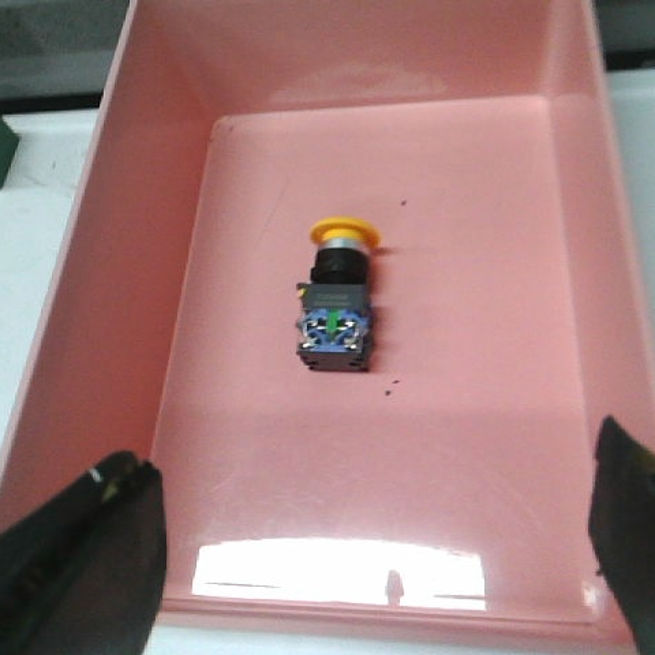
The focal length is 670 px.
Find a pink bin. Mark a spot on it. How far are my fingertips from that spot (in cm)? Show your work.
Where the fingertips would meet: pixel (376, 496), depth ≈ 11.7 cm
Pink bin: pixel (343, 505), depth ≈ 32.2 cm
Forward = object depth - fingertip depth = 32.2 - 11.7 = 20.5 cm
Right of the fingertips ≈ -1.0 cm
Down from the fingertips ≈ 6.1 cm
Straight-line distance = √(forward² + right² + down²) = √(20.5² + (-1.0)² + 6.1²) = 21.4 cm
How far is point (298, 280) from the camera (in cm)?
38.6
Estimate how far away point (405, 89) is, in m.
0.418
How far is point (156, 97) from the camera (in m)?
0.370
